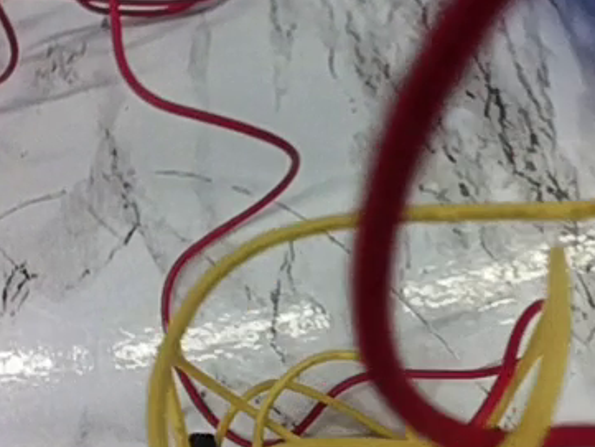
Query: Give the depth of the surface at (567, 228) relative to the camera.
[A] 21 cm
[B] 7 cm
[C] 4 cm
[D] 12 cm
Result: [D]
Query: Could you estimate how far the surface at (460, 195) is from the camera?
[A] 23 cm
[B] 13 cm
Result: [B]
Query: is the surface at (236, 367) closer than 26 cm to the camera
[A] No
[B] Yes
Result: [B]
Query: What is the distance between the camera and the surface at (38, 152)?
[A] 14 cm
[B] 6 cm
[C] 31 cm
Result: [A]
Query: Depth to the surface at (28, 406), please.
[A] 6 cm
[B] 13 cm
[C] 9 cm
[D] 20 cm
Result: [B]
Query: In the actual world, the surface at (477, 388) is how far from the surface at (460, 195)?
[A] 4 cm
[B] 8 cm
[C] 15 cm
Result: [A]
